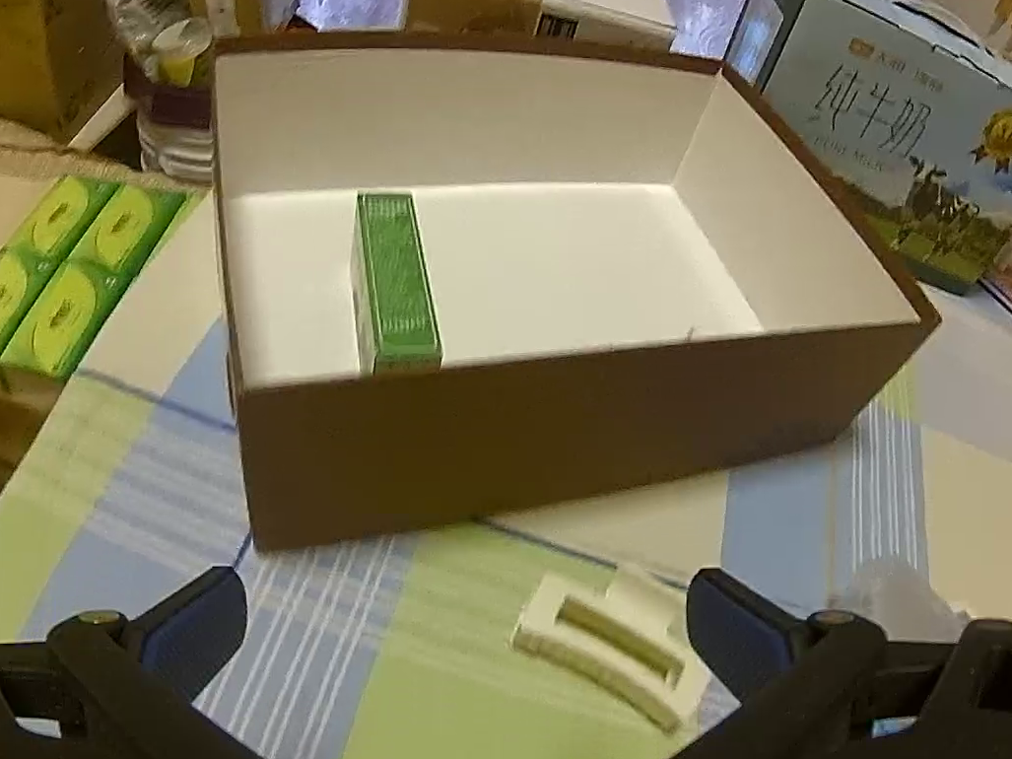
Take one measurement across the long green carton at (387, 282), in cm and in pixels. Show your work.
Actual span ≈ 3.2 cm
Opposite edges: (361, 286), (427, 276)
Span in pixels = √((427 - 361)² + (286 - 276)²) = 67 px
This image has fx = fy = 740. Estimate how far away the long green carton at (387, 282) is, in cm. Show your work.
Depth = focal length × actual span / span in pixels = 740 × 3.2 / 67 = 35.3 cm
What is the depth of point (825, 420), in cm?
38.0
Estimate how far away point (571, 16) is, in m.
0.43
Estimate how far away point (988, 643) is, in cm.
7.6
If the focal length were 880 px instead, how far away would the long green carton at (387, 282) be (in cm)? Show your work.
Depth = focal length × actual span / span in pixels = 880 × 3.2 / 67 = 42.0 cm
